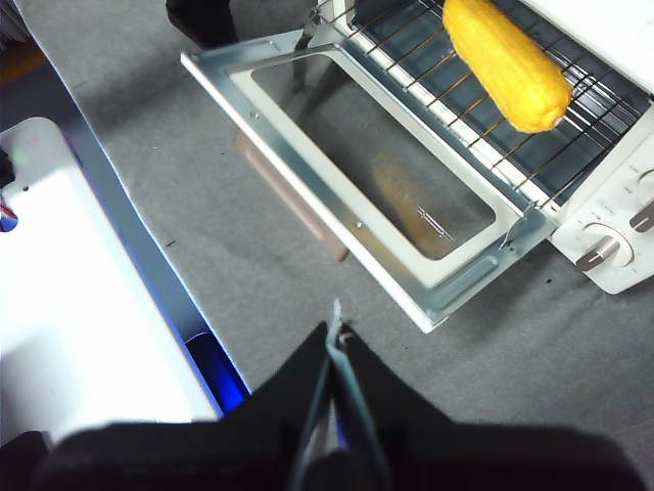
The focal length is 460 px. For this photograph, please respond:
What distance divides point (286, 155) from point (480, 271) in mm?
158

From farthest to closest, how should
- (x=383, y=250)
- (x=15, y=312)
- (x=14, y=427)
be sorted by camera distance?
(x=15, y=312)
(x=14, y=427)
(x=383, y=250)

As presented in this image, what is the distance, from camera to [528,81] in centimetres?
30.4

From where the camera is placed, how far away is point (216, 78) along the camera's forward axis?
359 millimetres

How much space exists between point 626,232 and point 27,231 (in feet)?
1.610

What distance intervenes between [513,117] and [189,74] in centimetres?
33.6

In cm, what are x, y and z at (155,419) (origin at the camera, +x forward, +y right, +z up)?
(37.1, -14.3, -14.1)

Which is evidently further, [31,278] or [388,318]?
[31,278]

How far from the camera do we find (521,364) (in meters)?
0.369

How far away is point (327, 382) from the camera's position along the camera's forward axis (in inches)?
4.14

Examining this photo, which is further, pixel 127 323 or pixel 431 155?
pixel 431 155

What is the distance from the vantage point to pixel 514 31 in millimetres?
325

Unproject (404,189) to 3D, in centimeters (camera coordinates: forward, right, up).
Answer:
(42.7, 6.4, 5.1)

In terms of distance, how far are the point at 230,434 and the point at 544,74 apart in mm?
316

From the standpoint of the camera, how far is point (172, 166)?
1.479ft

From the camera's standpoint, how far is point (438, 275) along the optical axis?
0.306 metres

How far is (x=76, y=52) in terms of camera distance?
507 millimetres
